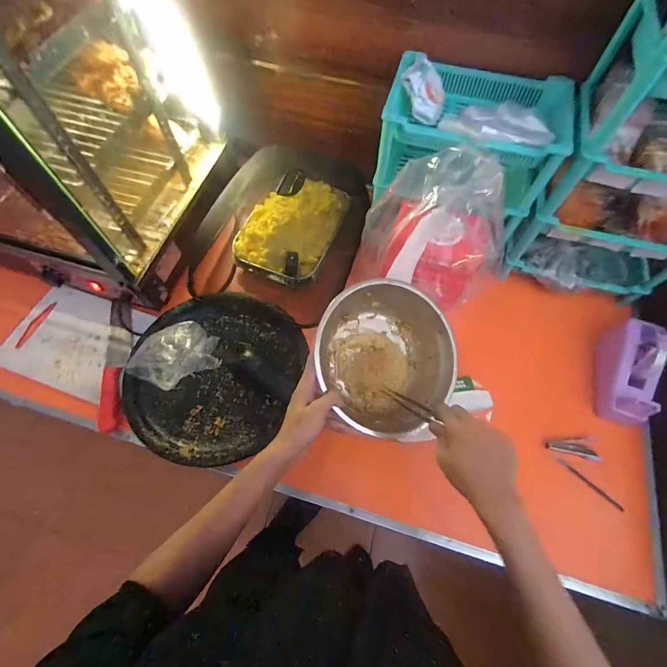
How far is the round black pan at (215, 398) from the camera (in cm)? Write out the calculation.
Edges: (120, 379), (298, 379)
Actual size ≈ 34.3 cm
Apparent size = 298 - 120 = 178 px
Focal length ≈ 350 px
Depth = focal length * actual size / apparent size = 350 * 34.3 / 178 = 67.4 cm
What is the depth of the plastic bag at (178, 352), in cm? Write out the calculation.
Edges: (134, 376), (218, 337)
Actual size ≈ 17.5 cm
Apparent size = sqrt((218 - 134)^2 + (376 - 337)^2) = 93 px
Depth = focal length * actual size / apparent size = 350 * 17.5 / 93 = 65.9 cm
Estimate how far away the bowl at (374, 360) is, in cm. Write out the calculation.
Edges: (383, 278), (382, 439)
Actual size ≈ 25.9 cm
Apparent size = sqrt((383 - 382)^2 + (439 - 278)^2) = 161 px
Depth = focal length * actual size / apparent size = 350 * 25.9 / 161 = 56.3 cm
